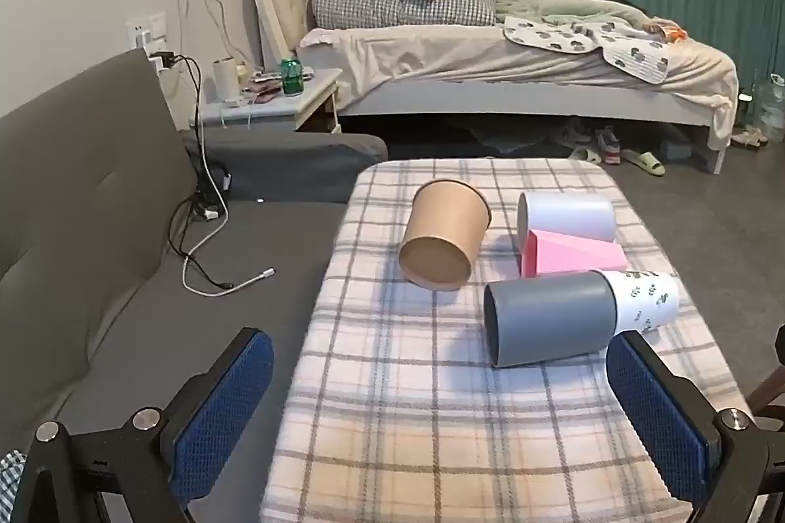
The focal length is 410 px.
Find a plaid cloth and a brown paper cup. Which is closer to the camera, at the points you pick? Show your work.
Plaid cloth: pixel (341, 4), depth ≈ 160.2 cm
Brown paper cup: pixel (447, 225), depth ≈ 38.4 cm
Compare the depths: 38.4 < 160.2
Answer: brown paper cup
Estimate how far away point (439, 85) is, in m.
1.564
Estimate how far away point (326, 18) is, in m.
1.606
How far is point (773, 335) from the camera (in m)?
0.873
